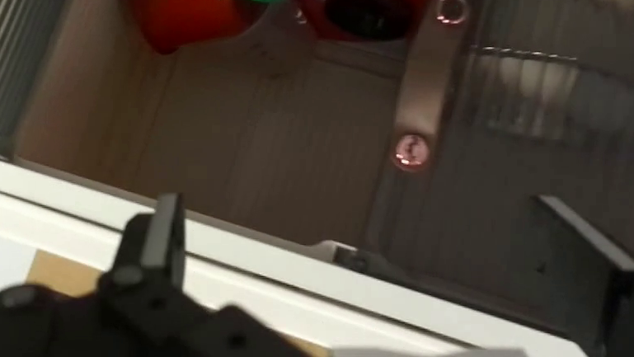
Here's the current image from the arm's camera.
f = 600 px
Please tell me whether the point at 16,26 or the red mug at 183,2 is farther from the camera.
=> The red mug at 183,2
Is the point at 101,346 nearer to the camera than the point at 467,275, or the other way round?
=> The point at 101,346
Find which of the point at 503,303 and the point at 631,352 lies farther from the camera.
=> The point at 503,303
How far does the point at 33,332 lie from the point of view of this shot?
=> 9.6 centimeters
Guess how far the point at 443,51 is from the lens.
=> 31.9 centimeters
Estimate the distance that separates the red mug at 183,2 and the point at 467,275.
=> 29.0 centimeters
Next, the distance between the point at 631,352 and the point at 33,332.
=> 9.3 centimeters
